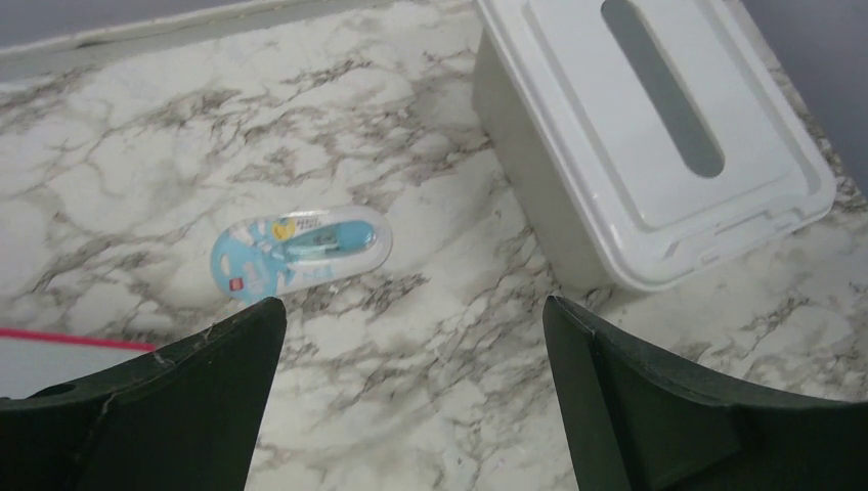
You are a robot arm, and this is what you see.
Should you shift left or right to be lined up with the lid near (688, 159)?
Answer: That's right.
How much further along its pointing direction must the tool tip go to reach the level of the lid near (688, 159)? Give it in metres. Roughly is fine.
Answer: Roughly 0.19 m ahead of the tips.
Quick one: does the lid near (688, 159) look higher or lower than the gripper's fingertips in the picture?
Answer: In the picture, the lid near (688, 159) appears higher than the gripper's fingertips.
